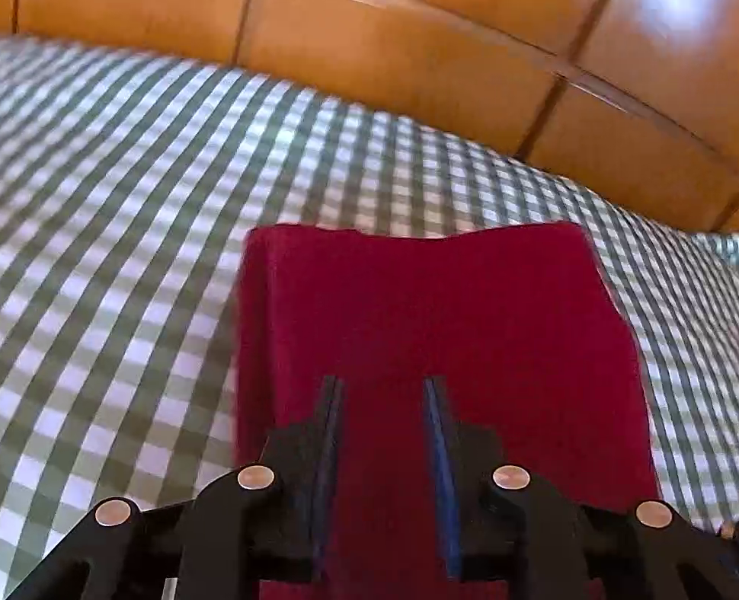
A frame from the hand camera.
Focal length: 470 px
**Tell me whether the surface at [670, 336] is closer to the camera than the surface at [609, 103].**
yes

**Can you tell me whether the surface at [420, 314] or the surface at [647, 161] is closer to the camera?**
the surface at [420, 314]

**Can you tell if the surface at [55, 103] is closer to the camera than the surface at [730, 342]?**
yes

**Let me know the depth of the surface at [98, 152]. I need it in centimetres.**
32.9 cm

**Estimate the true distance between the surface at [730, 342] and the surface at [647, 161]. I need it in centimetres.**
27.5 cm

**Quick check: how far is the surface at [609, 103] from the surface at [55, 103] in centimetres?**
62.8 cm

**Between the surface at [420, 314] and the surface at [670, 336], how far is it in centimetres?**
29.5 cm

